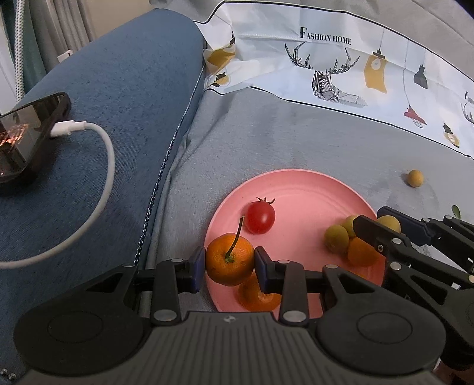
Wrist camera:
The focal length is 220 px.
If the gripper is at the image centre, which way, left or right, must it move in the image to get away from the pink plate seen at (311,192)?
Answer: left
In a depth image where larger numbers mean farther from the camera, which would have the larger value, the tangerine seen at (230,259) or the cherry tomato seen at (261,217)?
Answer: the cherry tomato
